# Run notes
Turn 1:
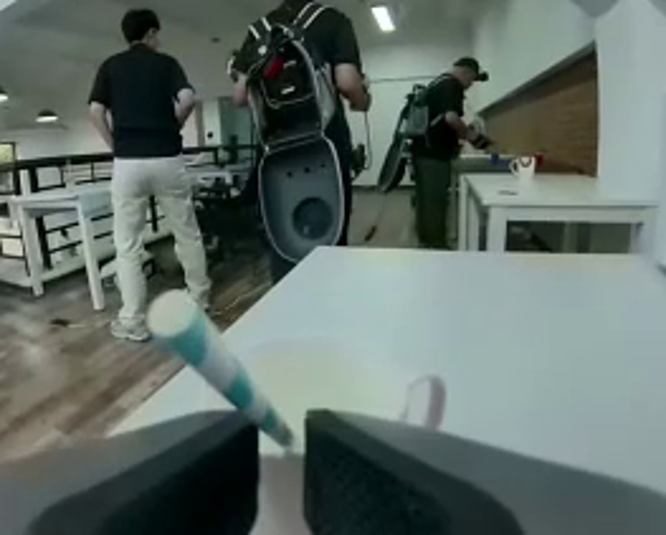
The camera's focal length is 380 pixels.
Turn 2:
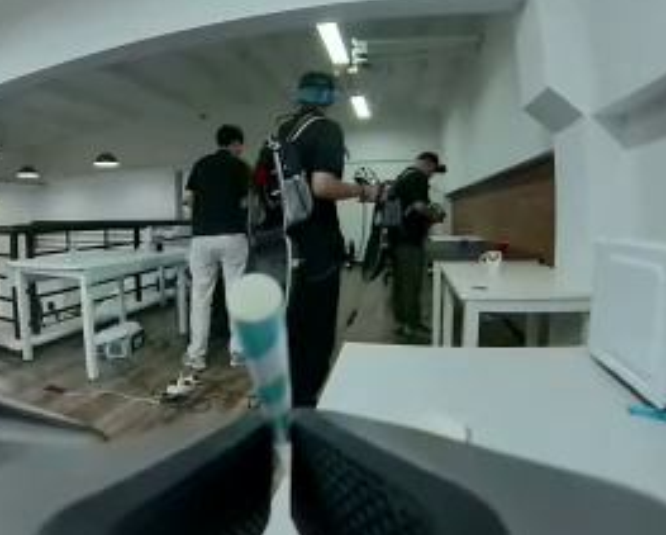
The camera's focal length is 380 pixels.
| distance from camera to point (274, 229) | 5.3 feet |
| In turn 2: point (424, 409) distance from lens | 2.0 feet |
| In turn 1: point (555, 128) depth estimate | 8.5 feet |
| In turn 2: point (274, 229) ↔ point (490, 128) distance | 8.9 feet |
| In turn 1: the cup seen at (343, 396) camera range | 0.5 feet |
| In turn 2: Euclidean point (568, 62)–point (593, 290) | 4.2 feet |
